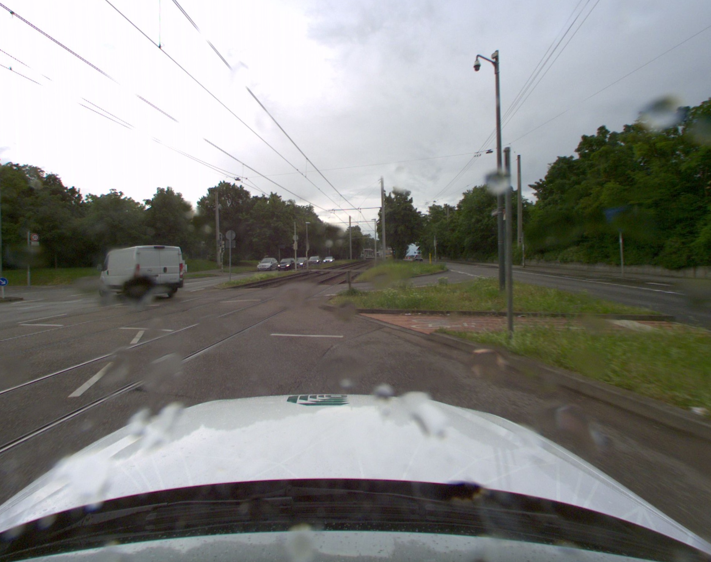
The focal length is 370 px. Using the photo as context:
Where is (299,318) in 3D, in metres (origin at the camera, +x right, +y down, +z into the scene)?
(-1.47, 0.92, 9.21)

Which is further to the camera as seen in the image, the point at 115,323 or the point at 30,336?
the point at 115,323

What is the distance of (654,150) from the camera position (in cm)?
2502

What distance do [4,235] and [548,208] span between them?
5259cm

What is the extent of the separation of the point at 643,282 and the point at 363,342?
19378mm

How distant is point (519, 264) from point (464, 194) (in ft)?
77.2

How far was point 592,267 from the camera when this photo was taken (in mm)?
29850

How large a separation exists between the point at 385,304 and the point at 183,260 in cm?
937

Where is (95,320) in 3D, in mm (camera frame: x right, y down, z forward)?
(-7099, 1091, 9328)

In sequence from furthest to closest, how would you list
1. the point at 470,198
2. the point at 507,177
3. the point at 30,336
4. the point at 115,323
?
the point at 470,198 > the point at 115,323 > the point at 30,336 > the point at 507,177

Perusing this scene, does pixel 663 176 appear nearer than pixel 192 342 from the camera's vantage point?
No

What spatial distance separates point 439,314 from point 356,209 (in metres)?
37.2

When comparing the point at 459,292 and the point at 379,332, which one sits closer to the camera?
the point at 379,332

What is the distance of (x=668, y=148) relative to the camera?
79.3ft

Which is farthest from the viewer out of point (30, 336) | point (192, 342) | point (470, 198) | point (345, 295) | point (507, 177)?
point (470, 198)

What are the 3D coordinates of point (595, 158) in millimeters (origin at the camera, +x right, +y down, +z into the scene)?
(15649, -8124, 26008)

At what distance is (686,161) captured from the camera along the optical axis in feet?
77.9

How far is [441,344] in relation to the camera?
6423 mm

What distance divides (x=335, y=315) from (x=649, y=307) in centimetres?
827

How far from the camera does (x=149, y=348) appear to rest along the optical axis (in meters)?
6.33

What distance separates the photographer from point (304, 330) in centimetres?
780

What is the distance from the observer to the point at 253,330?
786cm

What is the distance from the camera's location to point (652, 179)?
941 inches
